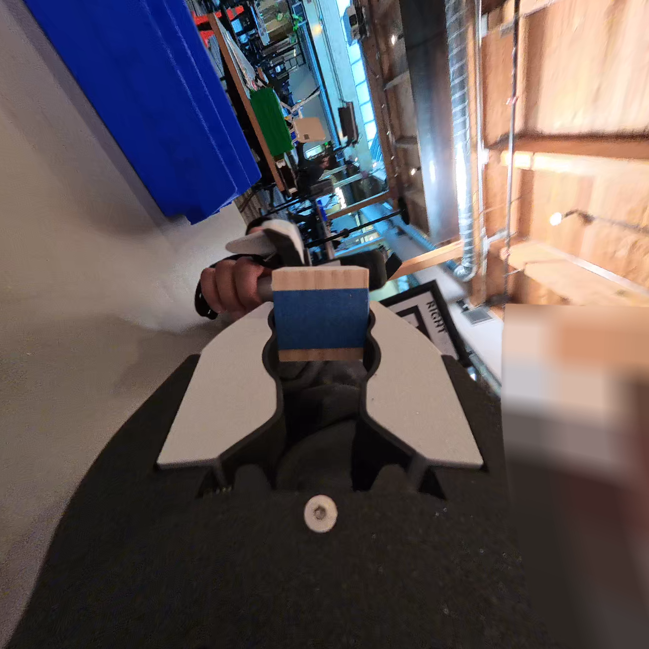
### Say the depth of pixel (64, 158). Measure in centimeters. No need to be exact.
23 centimeters

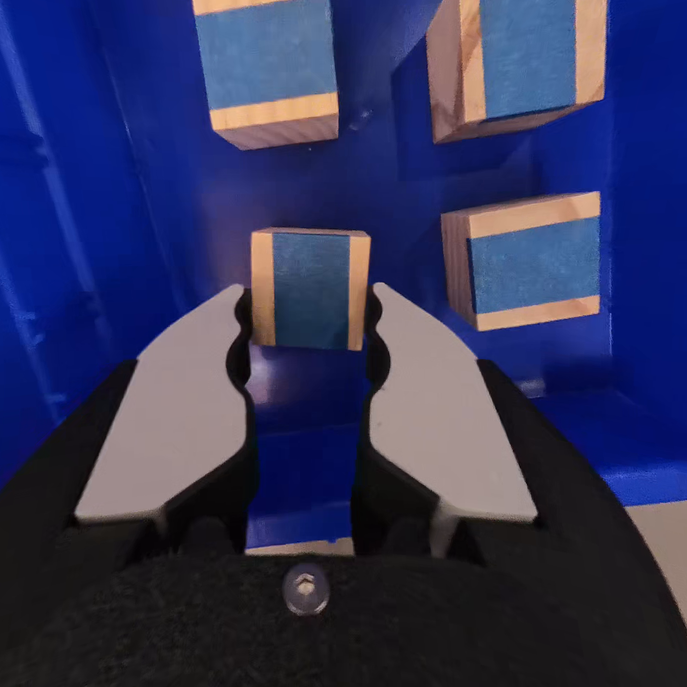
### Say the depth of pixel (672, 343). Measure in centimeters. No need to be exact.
15 centimeters

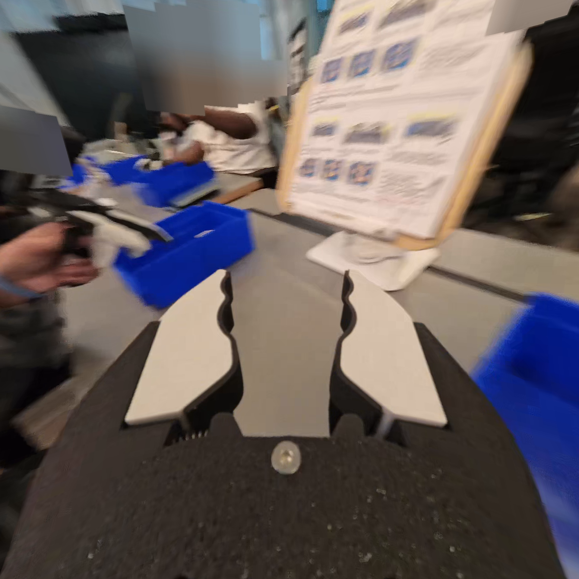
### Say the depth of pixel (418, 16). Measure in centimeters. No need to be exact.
31 centimeters

